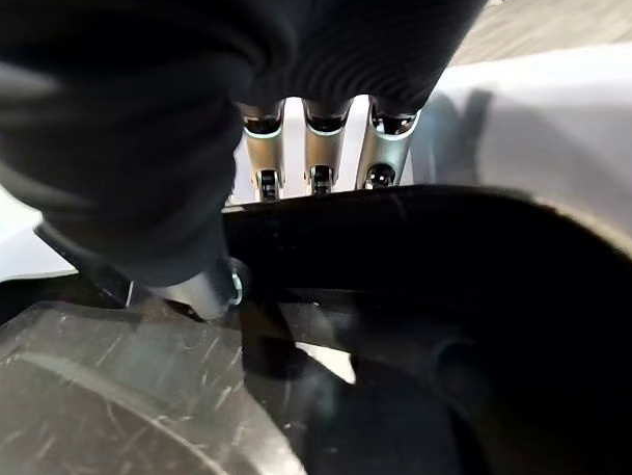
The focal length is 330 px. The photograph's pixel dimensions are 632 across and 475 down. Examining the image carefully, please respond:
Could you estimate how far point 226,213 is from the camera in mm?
147

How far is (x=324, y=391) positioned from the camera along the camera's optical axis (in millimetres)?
152

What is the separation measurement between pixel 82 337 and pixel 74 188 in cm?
15.9

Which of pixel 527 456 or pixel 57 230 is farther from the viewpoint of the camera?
pixel 527 456

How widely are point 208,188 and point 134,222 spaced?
0.065 ft

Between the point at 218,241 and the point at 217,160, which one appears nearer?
the point at 217,160

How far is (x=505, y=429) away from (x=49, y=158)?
0.623 ft

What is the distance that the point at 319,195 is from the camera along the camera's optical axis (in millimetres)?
156

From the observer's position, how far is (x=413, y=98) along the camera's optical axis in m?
0.11

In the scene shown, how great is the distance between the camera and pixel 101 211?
72 mm

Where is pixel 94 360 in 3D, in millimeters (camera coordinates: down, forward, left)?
(65, 166, 117)

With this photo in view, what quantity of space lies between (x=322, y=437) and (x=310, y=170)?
0.13 metres

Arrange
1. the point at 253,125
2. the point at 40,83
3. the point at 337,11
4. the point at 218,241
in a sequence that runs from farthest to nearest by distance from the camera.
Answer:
the point at 253,125 → the point at 218,241 → the point at 337,11 → the point at 40,83

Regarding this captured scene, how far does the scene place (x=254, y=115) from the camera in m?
0.13

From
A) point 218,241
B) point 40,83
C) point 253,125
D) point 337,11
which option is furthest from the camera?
point 253,125

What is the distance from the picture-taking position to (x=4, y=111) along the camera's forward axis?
51 millimetres

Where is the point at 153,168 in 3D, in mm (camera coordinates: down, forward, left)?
(-14, 67, 34)

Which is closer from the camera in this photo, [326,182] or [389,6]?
[389,6]

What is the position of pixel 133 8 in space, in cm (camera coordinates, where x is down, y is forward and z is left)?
(-3.2, 4.7, 2.6)

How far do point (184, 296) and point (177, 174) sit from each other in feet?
0.20

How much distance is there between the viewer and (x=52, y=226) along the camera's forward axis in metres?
0.07

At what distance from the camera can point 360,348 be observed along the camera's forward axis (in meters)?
0.16

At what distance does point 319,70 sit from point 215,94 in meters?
0.03
